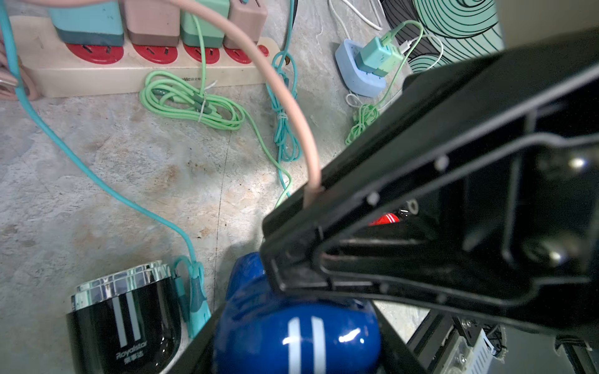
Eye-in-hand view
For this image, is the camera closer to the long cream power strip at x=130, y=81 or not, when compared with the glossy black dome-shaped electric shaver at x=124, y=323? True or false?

false

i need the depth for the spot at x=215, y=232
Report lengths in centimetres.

20.0cm

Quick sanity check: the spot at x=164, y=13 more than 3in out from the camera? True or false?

true

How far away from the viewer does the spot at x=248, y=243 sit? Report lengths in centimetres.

21.2cm

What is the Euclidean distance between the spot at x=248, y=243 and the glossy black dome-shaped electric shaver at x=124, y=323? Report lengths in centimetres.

10.6cm

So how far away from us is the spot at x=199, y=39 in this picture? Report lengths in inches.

7.5in

